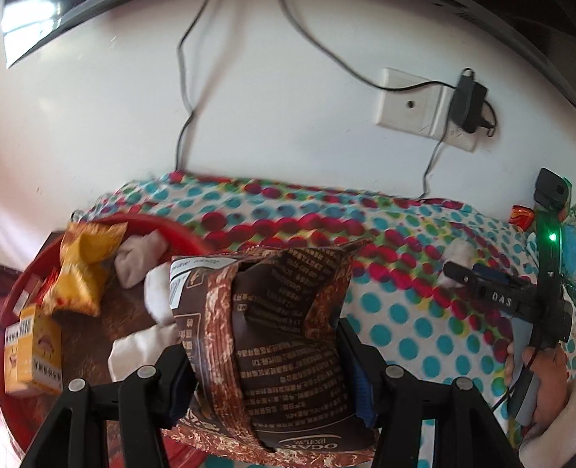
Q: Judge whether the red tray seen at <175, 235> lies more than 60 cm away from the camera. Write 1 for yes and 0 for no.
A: 0
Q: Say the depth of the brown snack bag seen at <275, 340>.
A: 7.3 cm
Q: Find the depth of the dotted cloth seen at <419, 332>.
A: 23.0 cm
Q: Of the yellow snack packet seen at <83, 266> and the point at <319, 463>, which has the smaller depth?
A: the point at <319, 463>
